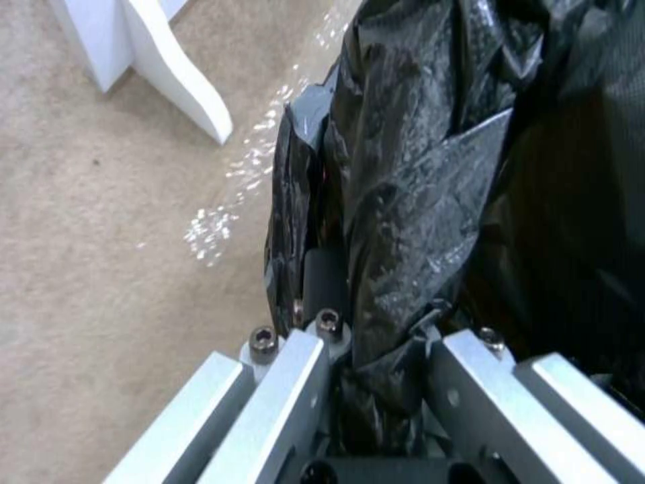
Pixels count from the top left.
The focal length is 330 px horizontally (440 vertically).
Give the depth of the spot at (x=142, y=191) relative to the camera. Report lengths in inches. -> 16.0in
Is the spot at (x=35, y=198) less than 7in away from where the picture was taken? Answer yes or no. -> No
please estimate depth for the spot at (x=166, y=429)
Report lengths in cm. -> 6.6cm
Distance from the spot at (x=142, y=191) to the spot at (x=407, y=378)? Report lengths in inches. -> 16.0in
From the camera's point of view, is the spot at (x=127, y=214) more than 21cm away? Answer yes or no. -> Yes
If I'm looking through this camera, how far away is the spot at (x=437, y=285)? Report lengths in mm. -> 89mm
